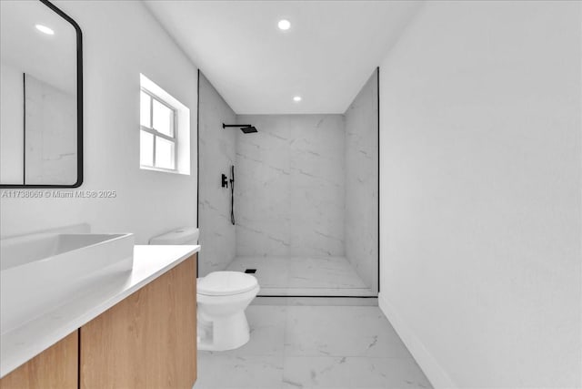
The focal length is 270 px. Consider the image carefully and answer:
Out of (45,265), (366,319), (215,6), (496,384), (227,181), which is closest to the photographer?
(45,265)

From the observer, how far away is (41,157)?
1.02m

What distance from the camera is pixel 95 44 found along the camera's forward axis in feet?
4.26

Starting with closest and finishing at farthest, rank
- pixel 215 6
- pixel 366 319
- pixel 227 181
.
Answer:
pixel 215 6 → pixel 366 319 → pixel 227 181

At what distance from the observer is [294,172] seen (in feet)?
13.9

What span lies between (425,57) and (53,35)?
1.87m

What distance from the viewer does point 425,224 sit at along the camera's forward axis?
5.51 ft

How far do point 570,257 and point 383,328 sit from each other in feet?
5.36

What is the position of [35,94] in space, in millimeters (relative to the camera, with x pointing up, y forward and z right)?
(362, 990, -927)

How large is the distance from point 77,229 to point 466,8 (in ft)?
6.64

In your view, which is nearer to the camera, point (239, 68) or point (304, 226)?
point (239, 68)

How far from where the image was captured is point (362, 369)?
1.70 meters

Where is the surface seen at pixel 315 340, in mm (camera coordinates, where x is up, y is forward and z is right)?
(-1072, 2014, 178)

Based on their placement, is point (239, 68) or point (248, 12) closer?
point (248, 12)

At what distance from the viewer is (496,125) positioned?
3.60 ft

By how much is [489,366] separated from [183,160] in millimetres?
2437

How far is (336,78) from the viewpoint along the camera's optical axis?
286 cm

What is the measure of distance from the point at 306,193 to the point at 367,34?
8.28 feet

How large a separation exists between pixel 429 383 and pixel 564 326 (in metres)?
1.01

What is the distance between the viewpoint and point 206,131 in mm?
2902

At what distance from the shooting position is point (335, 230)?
13.9 ft

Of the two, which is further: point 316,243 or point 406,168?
point 316,243

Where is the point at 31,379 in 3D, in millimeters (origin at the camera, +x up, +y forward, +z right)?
(-336, 497, -472)
